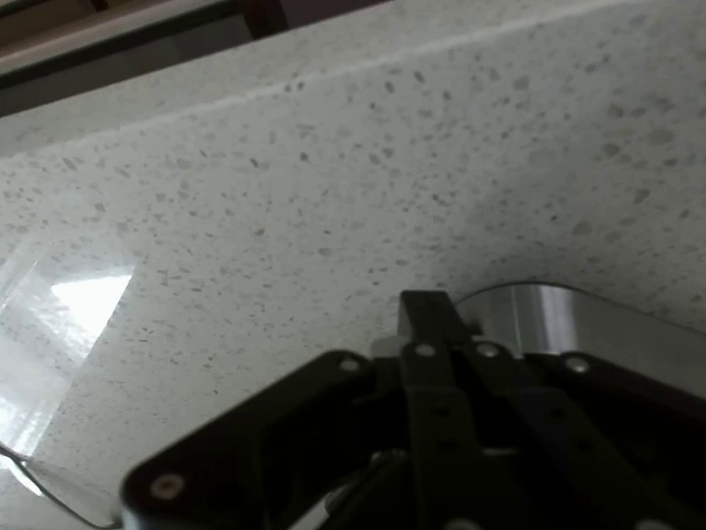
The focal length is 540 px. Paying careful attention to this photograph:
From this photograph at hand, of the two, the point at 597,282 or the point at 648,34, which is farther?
the point at 597,282

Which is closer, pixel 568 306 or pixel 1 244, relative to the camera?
pixel 568 306

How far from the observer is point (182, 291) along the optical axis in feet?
0.716

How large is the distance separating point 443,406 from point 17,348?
259 mm

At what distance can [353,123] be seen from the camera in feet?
0.497

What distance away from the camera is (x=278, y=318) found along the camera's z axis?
223 millimetres

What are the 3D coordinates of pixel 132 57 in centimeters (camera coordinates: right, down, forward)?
(-9.7, -9.1, 23.2)

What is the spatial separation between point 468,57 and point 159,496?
117mm

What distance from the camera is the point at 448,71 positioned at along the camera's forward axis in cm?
13.8

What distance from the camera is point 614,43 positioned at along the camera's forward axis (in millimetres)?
128

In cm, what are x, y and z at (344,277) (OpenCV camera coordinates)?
(-0.3, 0.4, 19.8)

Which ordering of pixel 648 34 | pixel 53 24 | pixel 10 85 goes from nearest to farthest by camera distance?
1. pixel 648 34
2. pixel 10 85
3. pixel 53 24

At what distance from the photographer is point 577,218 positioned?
6.54 inches

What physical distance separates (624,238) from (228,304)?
14.6 centimetres

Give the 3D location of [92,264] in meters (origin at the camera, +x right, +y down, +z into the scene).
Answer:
(-0.106, 0.000, 0.213)

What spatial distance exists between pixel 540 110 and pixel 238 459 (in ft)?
0.368

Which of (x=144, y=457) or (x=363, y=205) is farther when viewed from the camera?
(x=144, y=457)

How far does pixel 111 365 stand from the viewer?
10.71 inches

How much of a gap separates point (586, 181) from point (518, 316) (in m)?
0.048

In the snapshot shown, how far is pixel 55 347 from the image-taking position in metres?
0.266

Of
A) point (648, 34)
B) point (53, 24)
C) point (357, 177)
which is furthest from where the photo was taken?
point (53, 24)

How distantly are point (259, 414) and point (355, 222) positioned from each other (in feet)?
0.295

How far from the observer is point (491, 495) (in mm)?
77
